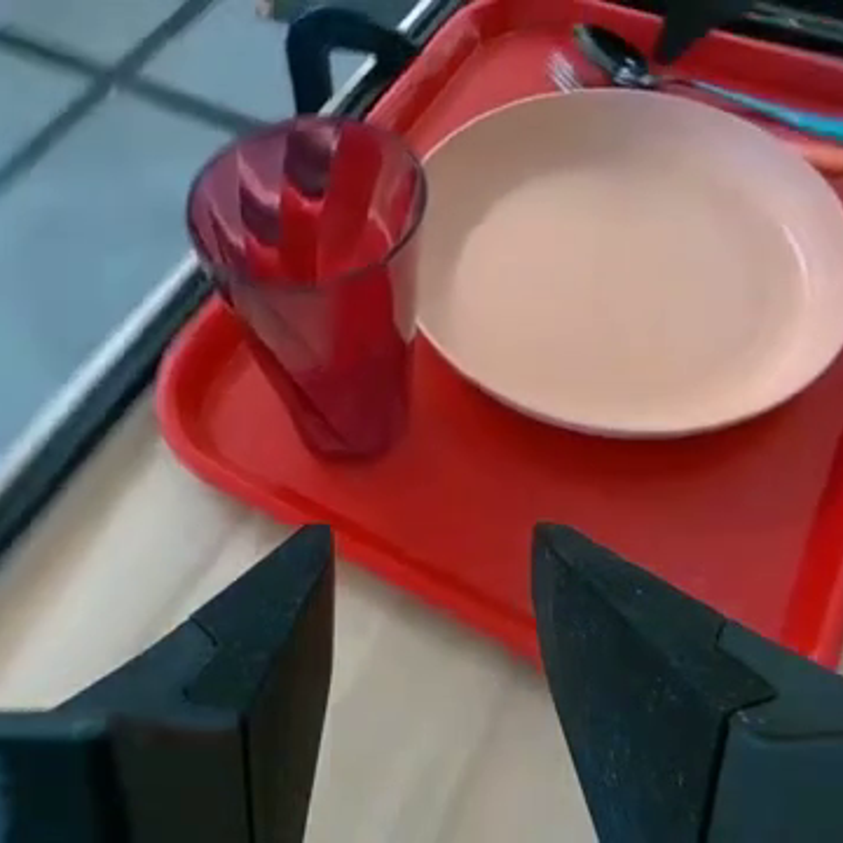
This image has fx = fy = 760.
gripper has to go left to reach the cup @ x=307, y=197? Yes.
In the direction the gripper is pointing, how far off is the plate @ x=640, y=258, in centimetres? 36.7 cm.
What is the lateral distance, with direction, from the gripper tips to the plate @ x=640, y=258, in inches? 5.9 in right.
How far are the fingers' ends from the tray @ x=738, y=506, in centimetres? 31.3 cm.
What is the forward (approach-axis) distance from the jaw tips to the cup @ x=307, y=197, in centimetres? 24.0 cm.
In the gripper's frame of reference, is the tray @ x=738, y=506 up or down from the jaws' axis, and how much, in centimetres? 10.8 cm down.
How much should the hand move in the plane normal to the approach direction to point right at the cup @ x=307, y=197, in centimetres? 3.9 cm left, 3.8 cm up.
